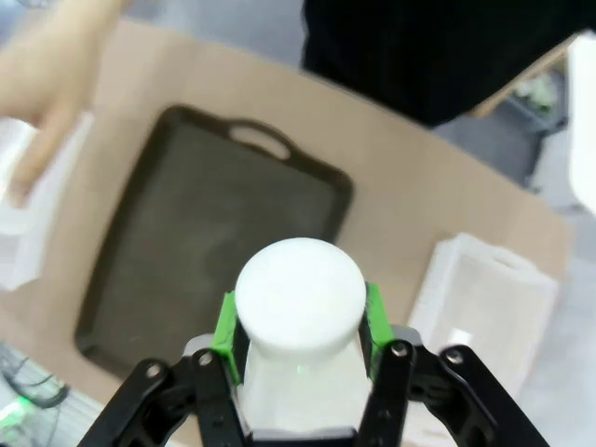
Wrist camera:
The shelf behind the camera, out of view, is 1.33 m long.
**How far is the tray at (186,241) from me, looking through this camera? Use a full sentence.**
The tray at (186,241) is at a depth of 17.3 inches.

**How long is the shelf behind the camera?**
1.33 m

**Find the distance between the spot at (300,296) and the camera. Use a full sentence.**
The camera sees the spot at (300,296) at a depth of 5.1 inches.

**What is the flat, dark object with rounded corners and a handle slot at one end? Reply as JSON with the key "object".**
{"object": "tray"}

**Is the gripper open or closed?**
The gripper is closed around a white object with a round top.

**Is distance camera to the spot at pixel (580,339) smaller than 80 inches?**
Yes

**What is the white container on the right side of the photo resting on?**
The tan table

